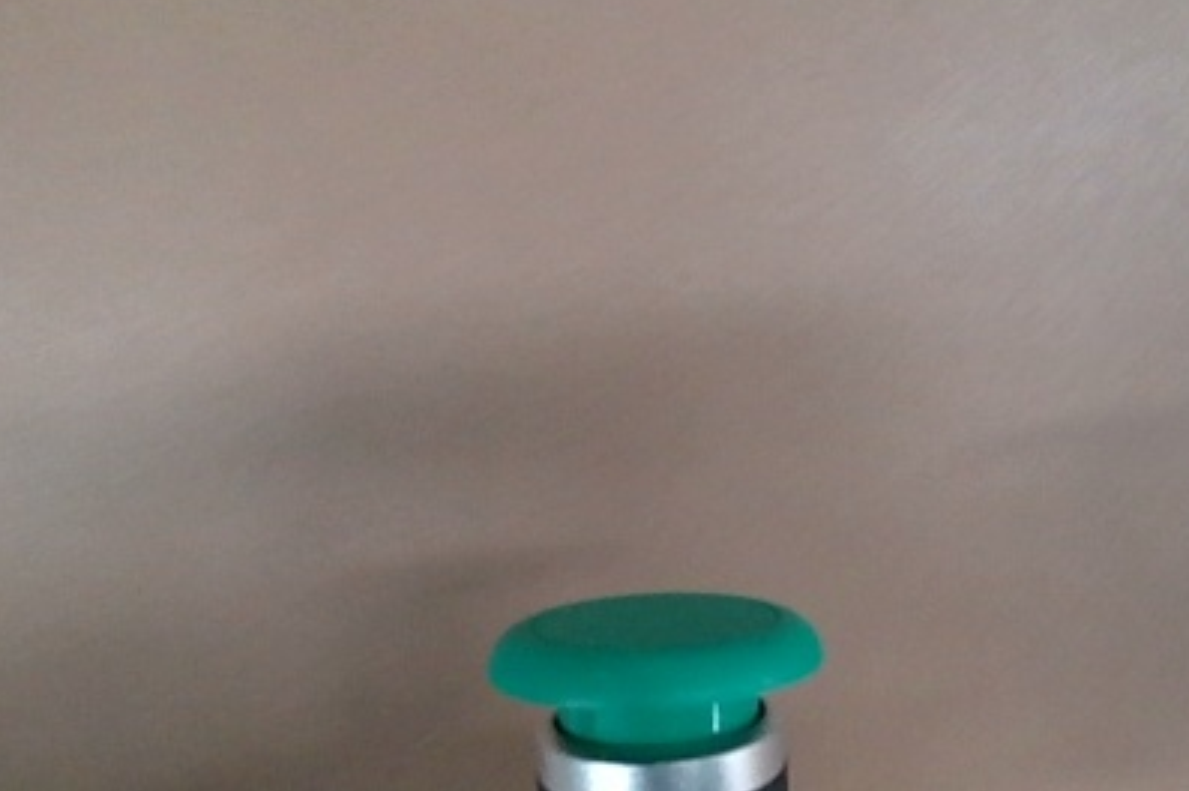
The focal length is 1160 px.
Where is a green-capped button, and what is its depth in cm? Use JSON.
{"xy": [651, 675], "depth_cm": 12.4}
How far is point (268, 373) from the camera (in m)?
0.248
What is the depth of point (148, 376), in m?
0.248
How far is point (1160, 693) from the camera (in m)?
0.262
